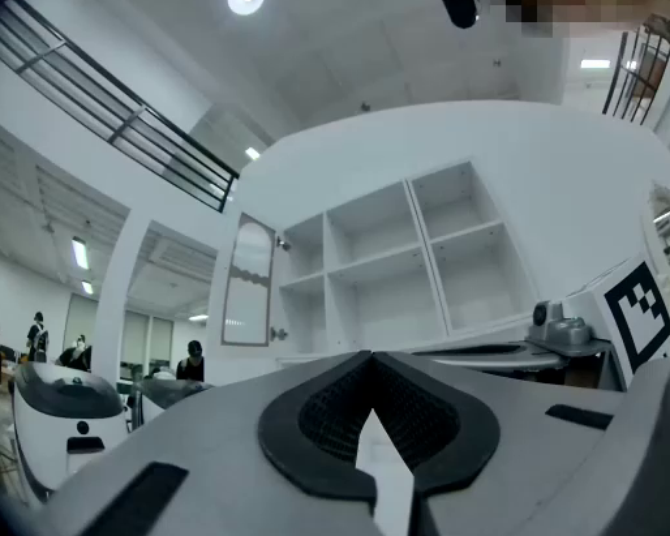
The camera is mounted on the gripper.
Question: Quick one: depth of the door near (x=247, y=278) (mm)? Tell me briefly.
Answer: Relative to the camera, the door near (x=247, y=278) sits at a depth of 801 mm.

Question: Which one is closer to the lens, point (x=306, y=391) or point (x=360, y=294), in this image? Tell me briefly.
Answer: Between point (x=306, y=391) and point (x=360, y=294), the one more in the foreground is point (x=306, y=391).

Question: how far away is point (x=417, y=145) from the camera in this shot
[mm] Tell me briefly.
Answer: Looking through the camera, point (x=417, y=145) is about 1069 mm away.

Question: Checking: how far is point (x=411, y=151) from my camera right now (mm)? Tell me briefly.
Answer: Point (x=411, y=151) lies at roughly 1079 mm from the camera.

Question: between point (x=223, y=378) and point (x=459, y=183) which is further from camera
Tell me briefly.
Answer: Depth comparison of point (x=223, y=378) and point (x=459, y=183): the farther is point (x=223, y=378).

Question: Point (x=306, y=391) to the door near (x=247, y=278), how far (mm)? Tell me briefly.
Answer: Point (x=306, y=391) and the door near (x=247, y=278) sit about 807 mm from each other.

